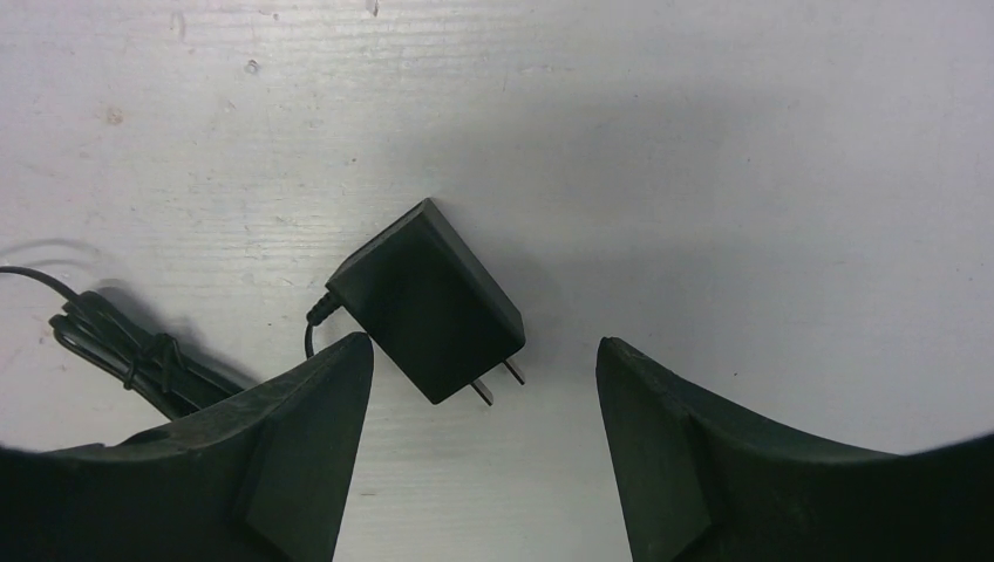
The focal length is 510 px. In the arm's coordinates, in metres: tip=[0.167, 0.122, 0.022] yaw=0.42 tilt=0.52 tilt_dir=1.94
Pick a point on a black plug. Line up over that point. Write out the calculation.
Black plug: at (412, 286)
Going straight down, the gripper lands at: (482, 342)
Offset right in the picture ≈ -0.019 m
Offset up in the picture ≈ 0.019 m
Picture right, in the arm's axes = (cos(yaw), sin(yaw)) = (cos(0.42), sin(0.42)) = (0.913, 0.408)
Picture up, in the arm's axes = (-sin(yaw), cos(yaw)) = (-0.408, 0.913)
Move = offset right × picture right + offset up × picture up = -0.019 × (0.913, 0.408) + 0.019 × (-0.408, 0.913) = (-0.025, 0.010) m
Target = tip + move = (0.167, 0.122) + (-0.025, 0.010) = (0.142, 0.132) m
Length of the move = √((-0.025)² + 0.010²) = 0.027 m
Already lined up (within 0.02 m)? 0.027 ≥ 0.02, so no
